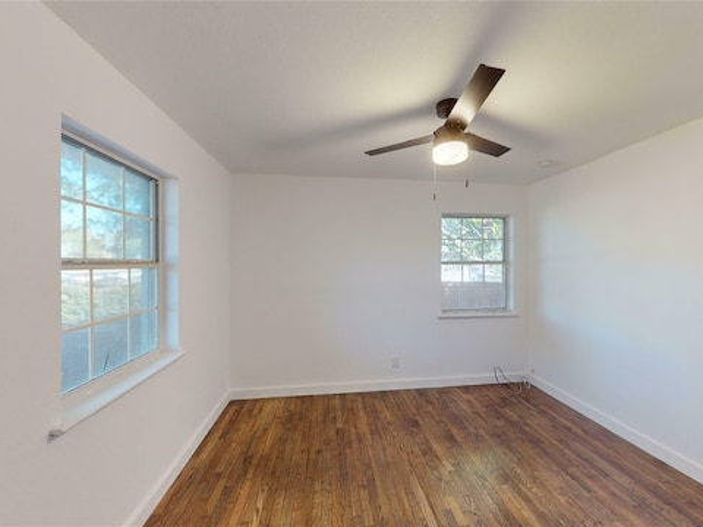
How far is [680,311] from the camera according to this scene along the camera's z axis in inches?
83.3

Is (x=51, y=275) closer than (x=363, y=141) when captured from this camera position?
Yes

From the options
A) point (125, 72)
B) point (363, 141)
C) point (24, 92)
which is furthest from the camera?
point (363, 141)

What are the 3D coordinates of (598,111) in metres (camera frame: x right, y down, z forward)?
(1.50, -0.91, 1.90)

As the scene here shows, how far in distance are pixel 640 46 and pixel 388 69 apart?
1.06m

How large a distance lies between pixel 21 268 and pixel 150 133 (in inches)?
41.5

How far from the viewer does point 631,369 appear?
96.5 inches

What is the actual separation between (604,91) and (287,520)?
2847 mm

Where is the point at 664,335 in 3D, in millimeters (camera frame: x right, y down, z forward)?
(2229, 515, 2210)

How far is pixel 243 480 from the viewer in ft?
7.04

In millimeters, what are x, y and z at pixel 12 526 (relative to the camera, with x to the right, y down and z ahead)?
(-1065, 833, 1118)

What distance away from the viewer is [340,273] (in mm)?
3564

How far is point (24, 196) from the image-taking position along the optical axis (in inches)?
46.1

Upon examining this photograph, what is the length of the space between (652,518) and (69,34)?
356 centimetres

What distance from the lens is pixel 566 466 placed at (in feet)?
7.09

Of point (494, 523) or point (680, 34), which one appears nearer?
point (680, 34)

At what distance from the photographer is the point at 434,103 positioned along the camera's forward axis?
1.82 meters

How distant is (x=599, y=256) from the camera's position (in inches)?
109

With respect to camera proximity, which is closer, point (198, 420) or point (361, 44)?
point (361, 44)

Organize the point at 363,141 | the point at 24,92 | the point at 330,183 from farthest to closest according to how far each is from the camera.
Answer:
the point at 330,183, the point at 363,141, the point at 24,92

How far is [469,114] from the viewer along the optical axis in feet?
5.19

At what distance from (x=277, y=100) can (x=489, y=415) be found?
302cm

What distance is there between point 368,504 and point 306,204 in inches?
104
